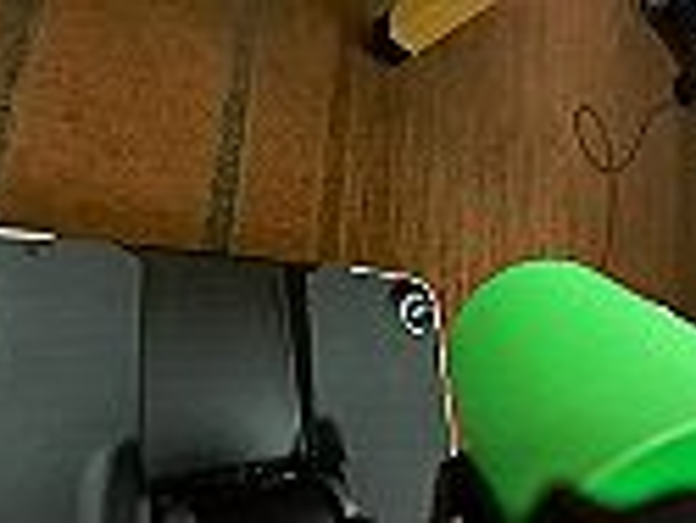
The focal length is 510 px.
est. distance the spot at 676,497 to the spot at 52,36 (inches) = 35.9
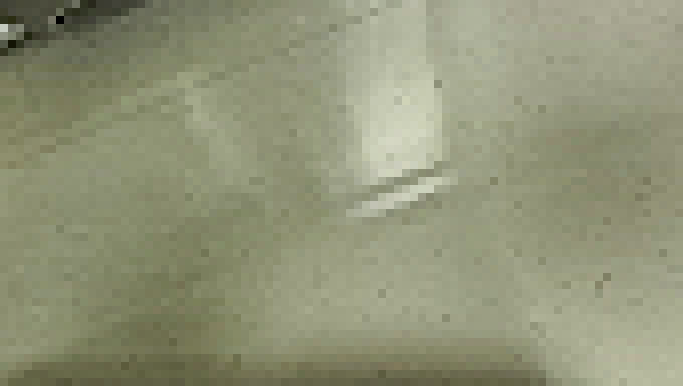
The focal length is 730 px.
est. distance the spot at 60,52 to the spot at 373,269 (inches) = 19.9
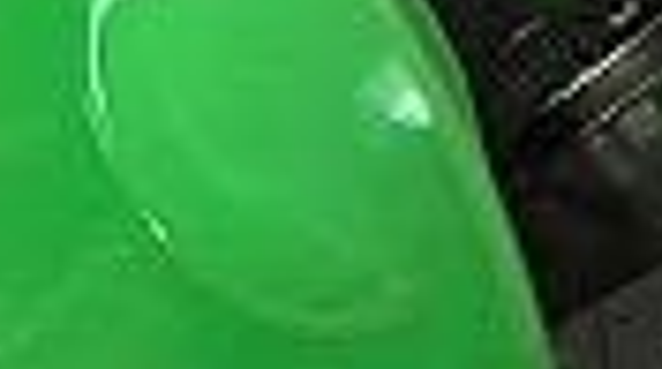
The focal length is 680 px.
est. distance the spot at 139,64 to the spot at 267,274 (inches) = 2.7
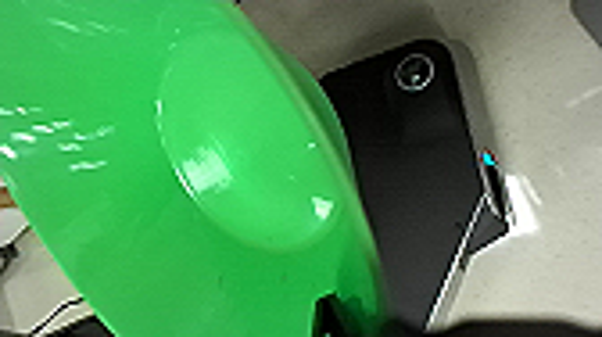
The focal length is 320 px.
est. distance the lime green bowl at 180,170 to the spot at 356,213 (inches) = 5.5
